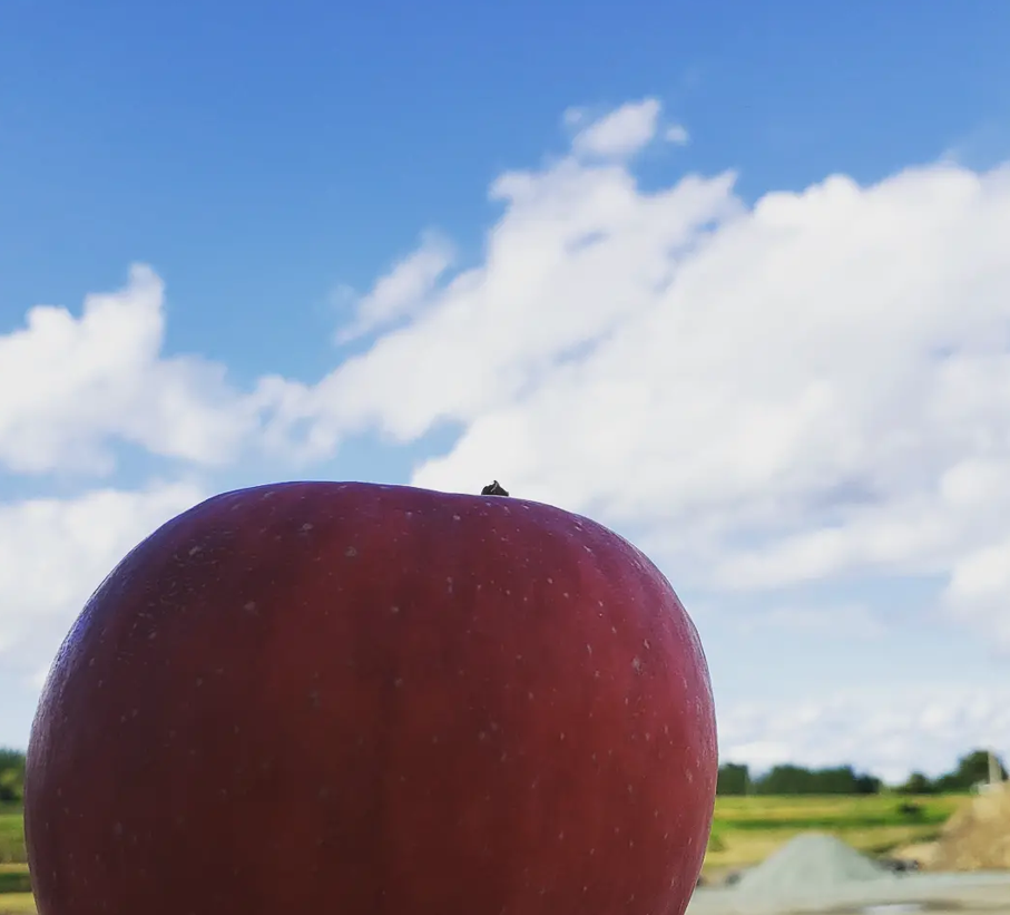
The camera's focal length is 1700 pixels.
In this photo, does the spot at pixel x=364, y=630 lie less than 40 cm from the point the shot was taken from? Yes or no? yes
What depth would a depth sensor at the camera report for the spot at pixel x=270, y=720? 19.4 cm
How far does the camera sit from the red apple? 19.3 cm
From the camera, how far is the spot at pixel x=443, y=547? 19.9 cm
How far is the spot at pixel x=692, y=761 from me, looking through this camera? 20.3 cm
